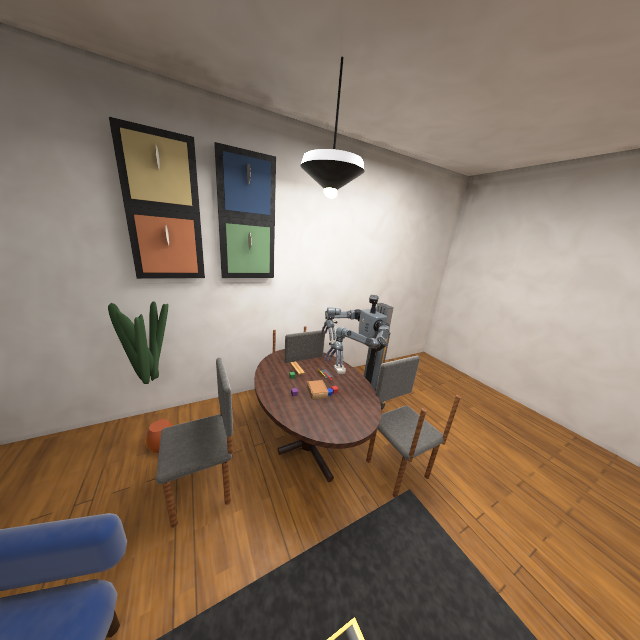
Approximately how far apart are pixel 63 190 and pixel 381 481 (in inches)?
138.61

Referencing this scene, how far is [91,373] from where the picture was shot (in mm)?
2308

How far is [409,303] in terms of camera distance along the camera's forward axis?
4125 millimetres

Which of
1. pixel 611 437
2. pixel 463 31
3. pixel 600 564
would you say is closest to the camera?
pixel 463 31

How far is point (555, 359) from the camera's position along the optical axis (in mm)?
3057

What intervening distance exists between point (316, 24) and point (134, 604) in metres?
3.35

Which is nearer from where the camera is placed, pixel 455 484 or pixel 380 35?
pixel 380 35

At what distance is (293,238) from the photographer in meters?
2.79

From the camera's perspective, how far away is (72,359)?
7.228 ft

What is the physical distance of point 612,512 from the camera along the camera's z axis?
205.6 centimetres

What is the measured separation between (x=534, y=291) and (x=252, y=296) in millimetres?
3668

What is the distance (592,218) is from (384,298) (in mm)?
2450

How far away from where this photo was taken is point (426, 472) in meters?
2.19

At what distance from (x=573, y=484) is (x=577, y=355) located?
1458mm

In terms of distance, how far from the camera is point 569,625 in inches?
55.29

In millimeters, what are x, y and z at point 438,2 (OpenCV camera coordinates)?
(555, -1488, 1120)

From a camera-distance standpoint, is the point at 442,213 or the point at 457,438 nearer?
the point at 457,438

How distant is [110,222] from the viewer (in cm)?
201.5

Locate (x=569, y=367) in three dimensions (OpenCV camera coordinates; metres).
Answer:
(3.077, 0.586, 2.948)

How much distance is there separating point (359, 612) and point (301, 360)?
1.78 metres

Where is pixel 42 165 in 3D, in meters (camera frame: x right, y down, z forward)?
(-2.024, -1.127, 1.743)

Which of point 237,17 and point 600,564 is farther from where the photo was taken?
point 600,564

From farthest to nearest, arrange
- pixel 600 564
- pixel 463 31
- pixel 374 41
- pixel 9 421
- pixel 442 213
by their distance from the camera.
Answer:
pixel 442 213, pixel 9 421, pixel 600 564, pixel 374 41, pixel 463 31
